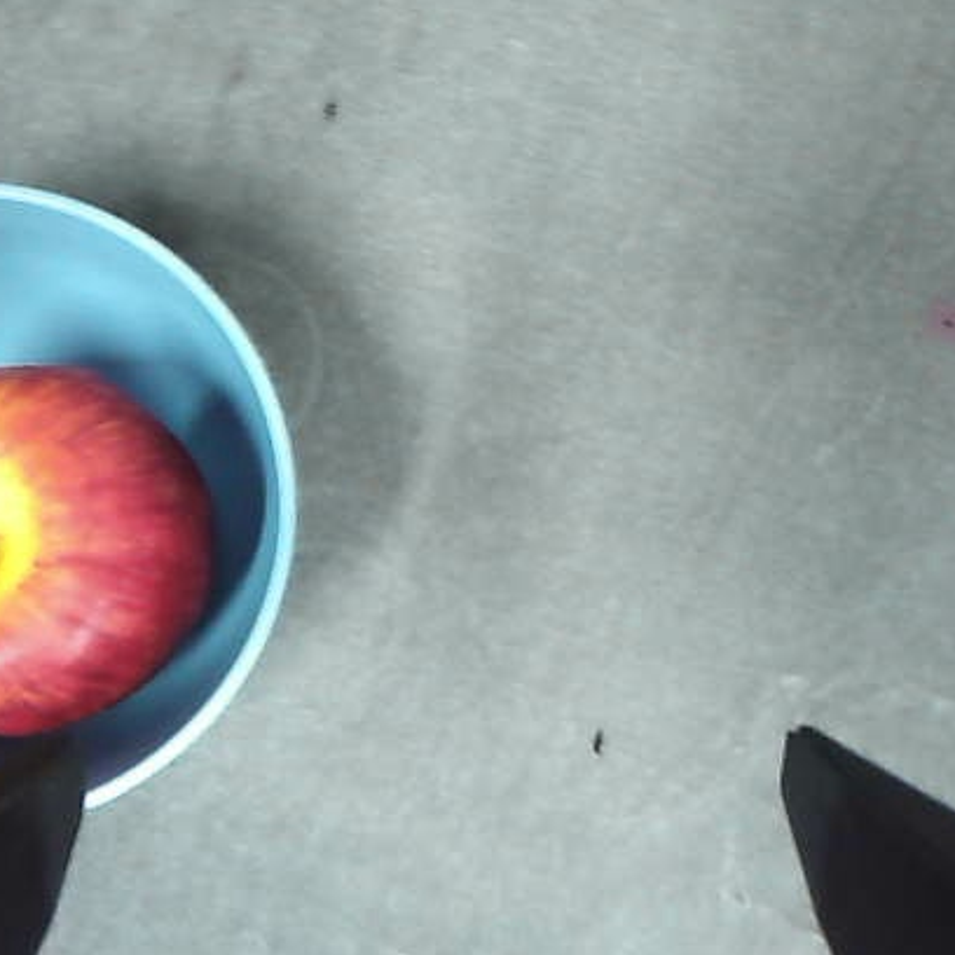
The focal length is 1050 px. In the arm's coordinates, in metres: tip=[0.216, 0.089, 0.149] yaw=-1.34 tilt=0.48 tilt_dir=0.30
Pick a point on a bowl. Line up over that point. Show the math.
Bowl: pixel (172, 352)
Where the gripper would land: (453, 695)
Gap right in the image ≈ -0.064 m
Gap up in the image ≈ 0.077 m
Image right, in the arm's axes = (cos(yaw), sin(yaw)) = (cos(-1.34), sin(-1.34)) = (0.229, -0.973)
Image up, in the arm's axes = (-sin(yaw), cos(yaw)) = (0.973, 0.229)
Move = gap right × image right + gap up × image up = -0.064 × (0.229, -0.973) + 0.077 × (0.973, 0.229) = (0.060, 0.080) m
New position = tip + move = (0.216, 0.089) + (0.060, 0.080) = (0.276, 0.169) m
Length of the move = √(0.060² + 0.080²) = 0.100 m
Lined up before the move (within 0.02 m)? 0.100 ≥ 0.02, so no
